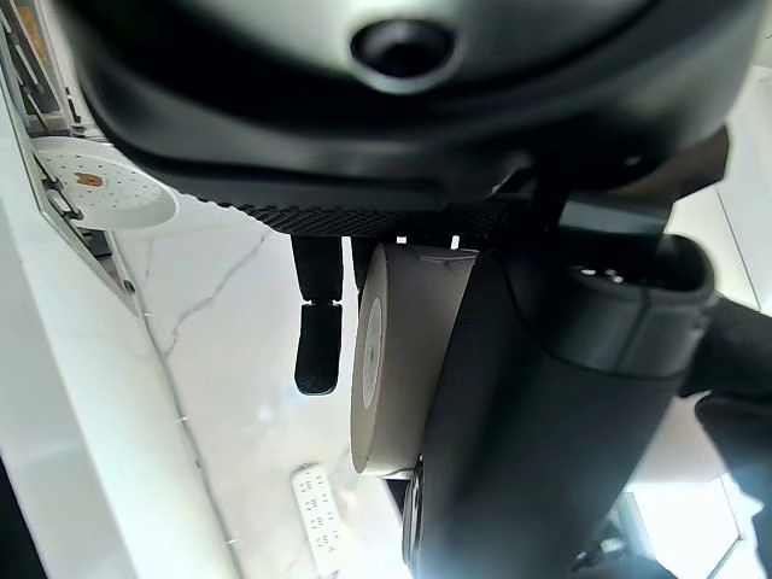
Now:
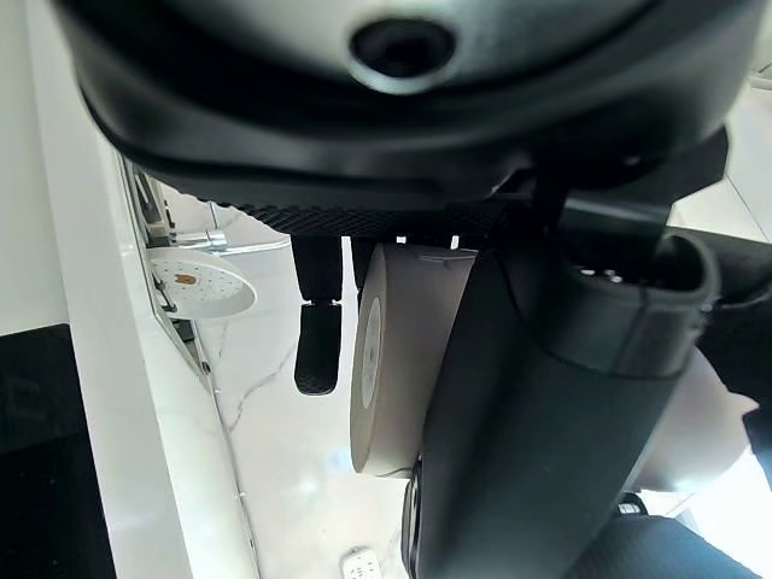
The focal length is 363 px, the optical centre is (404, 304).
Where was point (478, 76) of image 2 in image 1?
on the gripper
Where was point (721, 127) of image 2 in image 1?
on the gripper
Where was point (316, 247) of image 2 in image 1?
on the gripper
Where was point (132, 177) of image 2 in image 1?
[5, 54]
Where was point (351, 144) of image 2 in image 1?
on the gripper
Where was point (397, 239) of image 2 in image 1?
on the gripper
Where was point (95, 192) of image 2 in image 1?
out of view
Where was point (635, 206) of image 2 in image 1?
on the gripper
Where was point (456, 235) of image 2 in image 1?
on the gripper
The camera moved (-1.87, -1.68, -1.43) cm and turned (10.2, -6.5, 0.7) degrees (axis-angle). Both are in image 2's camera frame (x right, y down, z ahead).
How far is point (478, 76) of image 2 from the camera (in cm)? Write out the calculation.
Match in image 1: it moves with the camera, so can't triangulate
Depth ≈ 4.6 cm
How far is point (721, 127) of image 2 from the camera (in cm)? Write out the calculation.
Match in image 1: it moves with the camera, so can't triangulate
Depth ≈ 5.2 cm
